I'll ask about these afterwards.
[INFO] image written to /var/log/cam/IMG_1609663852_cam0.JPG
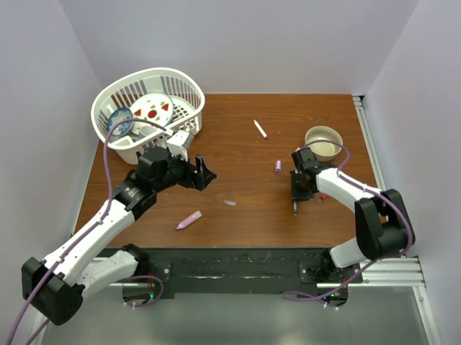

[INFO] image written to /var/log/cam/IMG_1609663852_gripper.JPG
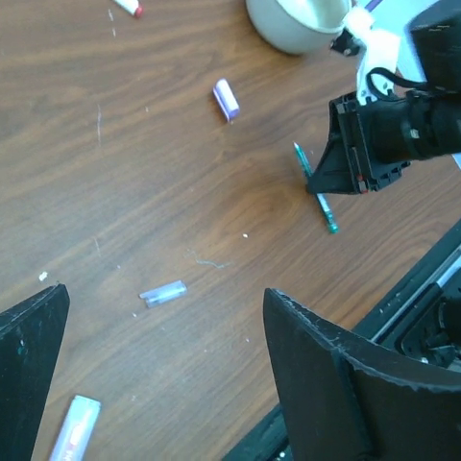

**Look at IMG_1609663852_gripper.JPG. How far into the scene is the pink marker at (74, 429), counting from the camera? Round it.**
It's 12in away.

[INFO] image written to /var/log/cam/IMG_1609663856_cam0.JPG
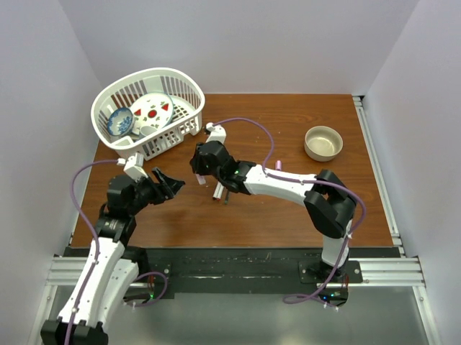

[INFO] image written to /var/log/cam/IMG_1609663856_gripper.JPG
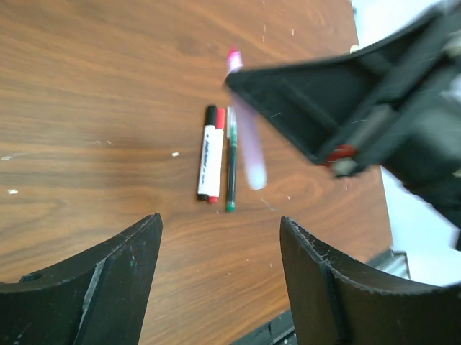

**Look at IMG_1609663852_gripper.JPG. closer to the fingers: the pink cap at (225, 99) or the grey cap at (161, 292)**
The grey cap is the nearer one.

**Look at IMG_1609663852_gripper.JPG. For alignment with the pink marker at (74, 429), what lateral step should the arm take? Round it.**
It's 3in to the left.

